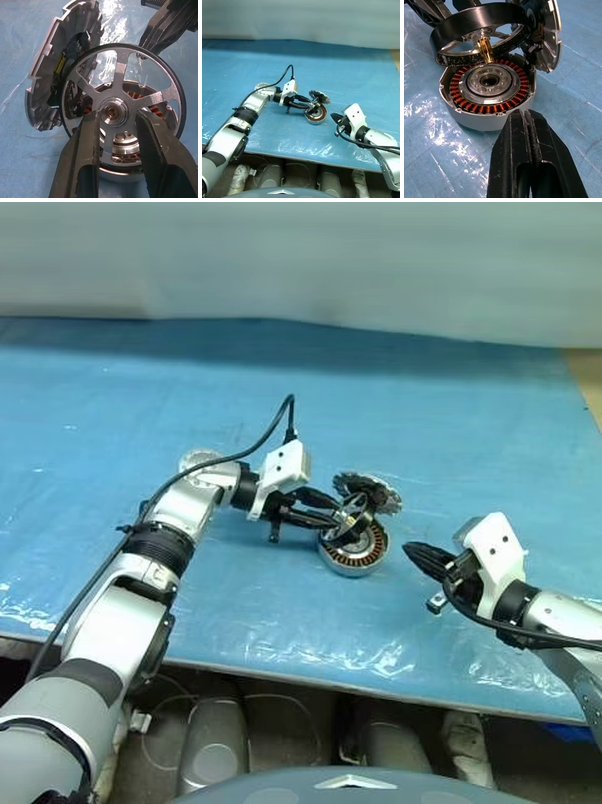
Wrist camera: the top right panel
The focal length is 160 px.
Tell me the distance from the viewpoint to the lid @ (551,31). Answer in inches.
~4.3 in
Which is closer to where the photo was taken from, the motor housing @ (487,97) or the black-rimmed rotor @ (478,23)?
the black-rimmed rotor
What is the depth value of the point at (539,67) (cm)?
~14.2 cm
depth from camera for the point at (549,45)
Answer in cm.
~11.7 cm
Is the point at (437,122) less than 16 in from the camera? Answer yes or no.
yes
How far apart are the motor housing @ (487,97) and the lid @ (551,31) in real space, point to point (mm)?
~71 mm
